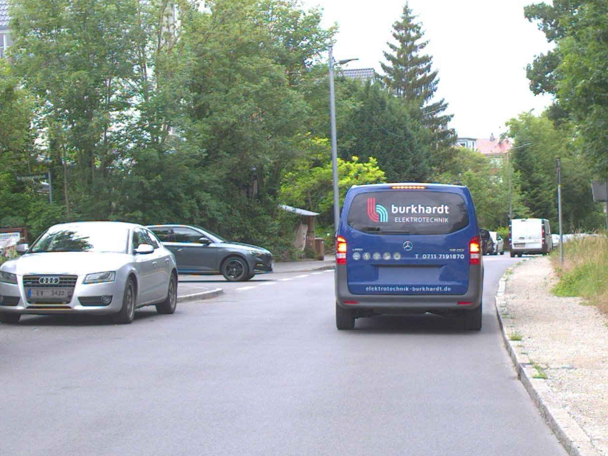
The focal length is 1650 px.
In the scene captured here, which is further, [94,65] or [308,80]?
[308,80]

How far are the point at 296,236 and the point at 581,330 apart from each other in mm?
43594

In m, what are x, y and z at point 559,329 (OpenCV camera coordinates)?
(3.11, 1.23, 20.01)

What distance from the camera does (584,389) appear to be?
13467 millimetres

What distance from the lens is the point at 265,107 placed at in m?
53.4

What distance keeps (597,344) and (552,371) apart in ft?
10.2

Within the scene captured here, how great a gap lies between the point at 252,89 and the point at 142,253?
31887mm

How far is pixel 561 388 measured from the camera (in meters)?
13.5

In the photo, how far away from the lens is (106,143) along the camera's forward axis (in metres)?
50.2

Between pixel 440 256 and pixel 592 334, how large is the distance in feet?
6.93

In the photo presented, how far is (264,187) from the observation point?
6128 centimetres

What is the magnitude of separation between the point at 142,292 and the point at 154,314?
254 centimetres

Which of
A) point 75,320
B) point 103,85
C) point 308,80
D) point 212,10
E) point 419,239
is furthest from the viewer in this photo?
point 308,80

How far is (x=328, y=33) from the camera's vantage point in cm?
5962

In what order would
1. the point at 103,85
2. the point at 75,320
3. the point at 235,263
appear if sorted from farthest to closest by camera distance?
the point at 103,85, the point at 235,263, the point at 75,320

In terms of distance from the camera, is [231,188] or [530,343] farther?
[231,188]

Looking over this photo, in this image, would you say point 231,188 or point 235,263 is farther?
point 231,188

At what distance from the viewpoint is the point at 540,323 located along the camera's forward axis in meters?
21.3

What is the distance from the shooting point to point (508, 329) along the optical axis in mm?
21631

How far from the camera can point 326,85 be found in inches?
2320

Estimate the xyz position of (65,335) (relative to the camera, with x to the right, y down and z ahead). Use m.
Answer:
(-2.90, 1.30, 20.07)

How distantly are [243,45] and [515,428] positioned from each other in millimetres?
45199

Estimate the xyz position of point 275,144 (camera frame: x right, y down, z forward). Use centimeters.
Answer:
(-96, -275, 5456)
